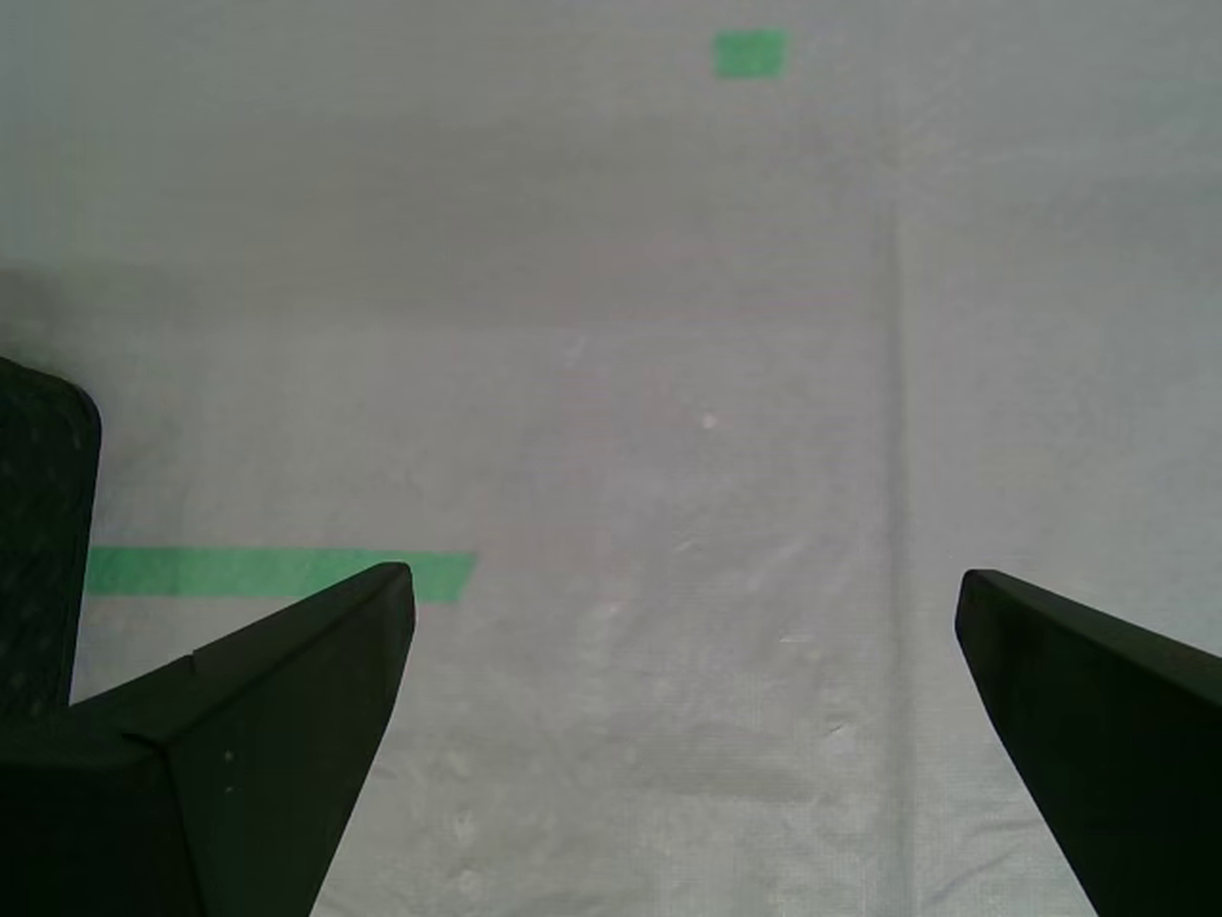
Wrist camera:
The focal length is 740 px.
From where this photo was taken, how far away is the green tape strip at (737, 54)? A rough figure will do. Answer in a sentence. The green tape strip at (737, 54) sits about 30 cm away.
